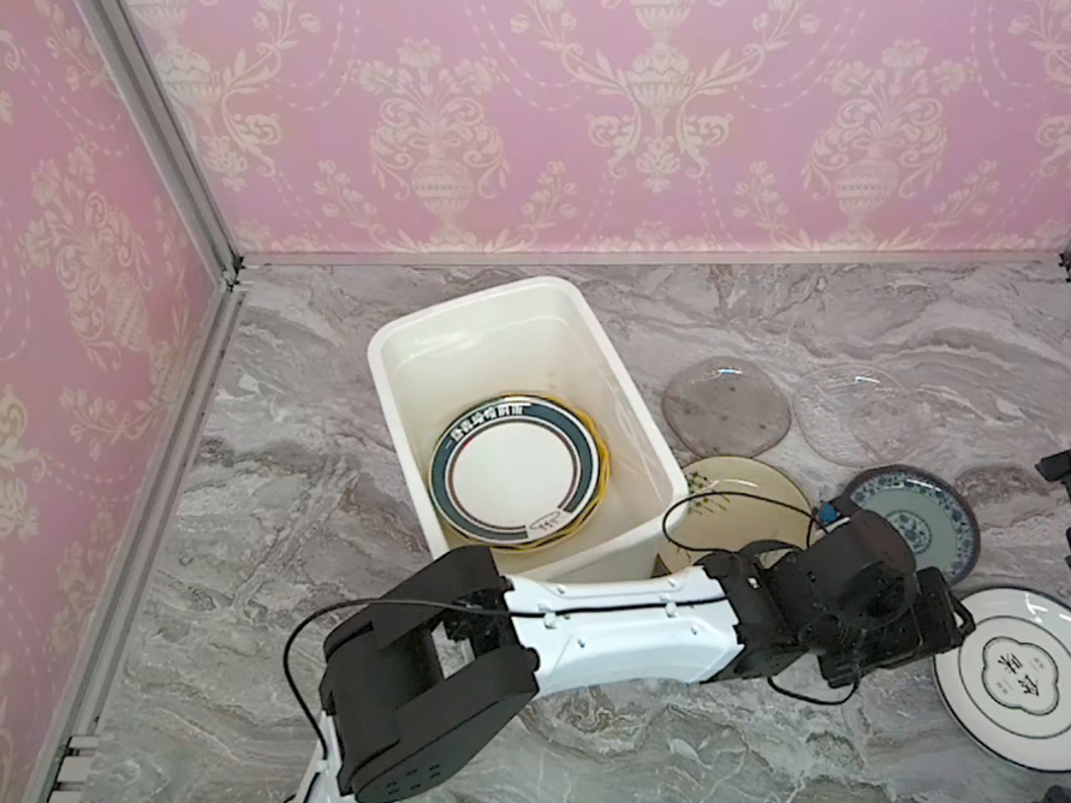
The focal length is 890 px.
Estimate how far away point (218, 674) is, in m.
0.881
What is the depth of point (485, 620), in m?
0.511
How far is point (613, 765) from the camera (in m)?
0.827
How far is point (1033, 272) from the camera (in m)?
1.228
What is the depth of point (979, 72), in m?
1.051
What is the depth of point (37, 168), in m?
0.879
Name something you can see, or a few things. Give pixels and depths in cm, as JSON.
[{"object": "white plate green red rim", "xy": [513, 470], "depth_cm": 98.3}, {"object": "white plastic bin", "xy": [530, 442], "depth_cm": 99.8}, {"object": "clear glass plate", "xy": [718, 405], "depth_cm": 108.2}, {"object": "small blue patterned plate", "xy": [945, 528], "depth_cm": 97.4}]
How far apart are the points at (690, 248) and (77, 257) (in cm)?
75.5
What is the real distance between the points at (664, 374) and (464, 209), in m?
0.358
